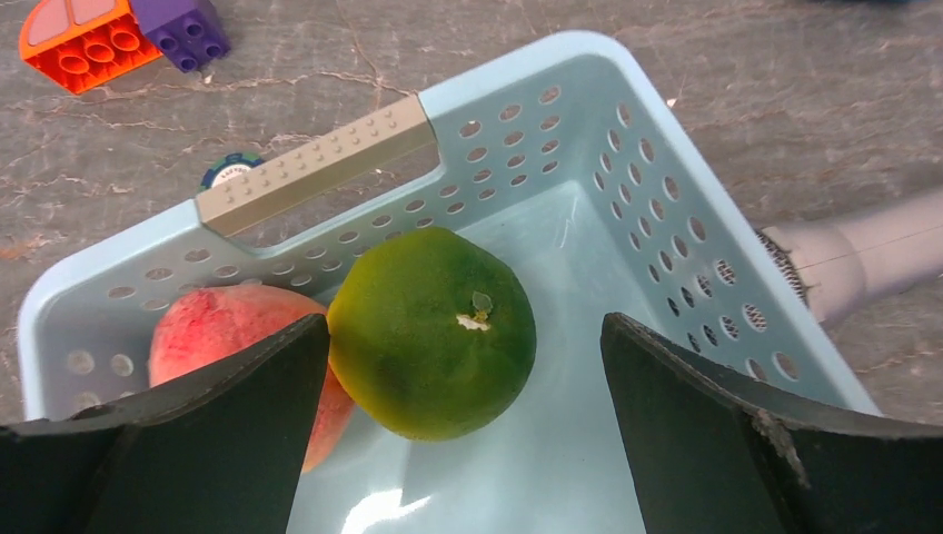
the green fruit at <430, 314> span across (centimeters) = 6.8
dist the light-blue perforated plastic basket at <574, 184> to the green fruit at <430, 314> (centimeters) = 11.1
